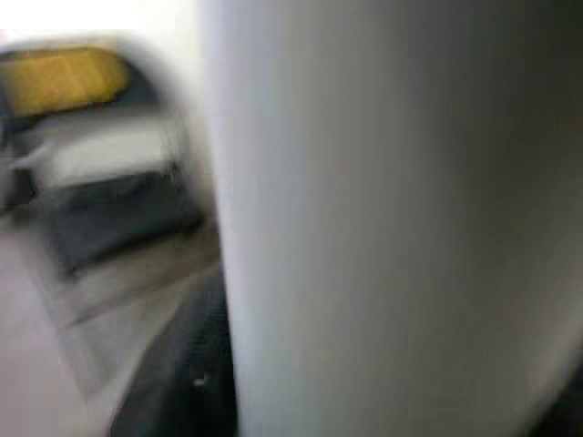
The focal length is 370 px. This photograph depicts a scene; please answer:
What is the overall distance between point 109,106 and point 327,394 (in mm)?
998

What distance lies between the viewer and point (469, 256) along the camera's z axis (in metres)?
0.049

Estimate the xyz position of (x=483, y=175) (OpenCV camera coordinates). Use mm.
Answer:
(23, -5, 45)

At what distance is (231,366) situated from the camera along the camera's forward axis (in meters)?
0.070

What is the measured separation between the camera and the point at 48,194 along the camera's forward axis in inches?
34.61

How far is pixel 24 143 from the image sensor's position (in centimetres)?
83.3

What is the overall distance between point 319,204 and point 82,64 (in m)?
0.981

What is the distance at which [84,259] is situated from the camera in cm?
77.5

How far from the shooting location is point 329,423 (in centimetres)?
6.5

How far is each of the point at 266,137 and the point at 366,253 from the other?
0.021 m

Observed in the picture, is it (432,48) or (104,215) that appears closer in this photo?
(432,48)

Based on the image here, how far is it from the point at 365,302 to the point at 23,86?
0.999 meters

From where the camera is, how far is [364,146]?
0.047 m

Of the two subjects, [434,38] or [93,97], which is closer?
[434,38]

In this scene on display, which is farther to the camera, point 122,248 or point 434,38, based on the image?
point 122,248

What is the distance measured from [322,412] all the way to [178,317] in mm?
33

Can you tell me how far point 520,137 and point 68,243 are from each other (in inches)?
35.74

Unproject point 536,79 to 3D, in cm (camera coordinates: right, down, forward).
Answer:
(2.7, -1.5, 4.0)

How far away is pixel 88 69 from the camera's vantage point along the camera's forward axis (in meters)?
0.843

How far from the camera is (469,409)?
0.198ft

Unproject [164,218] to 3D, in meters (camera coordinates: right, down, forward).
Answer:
(-0.301, 0.009, 0.868)
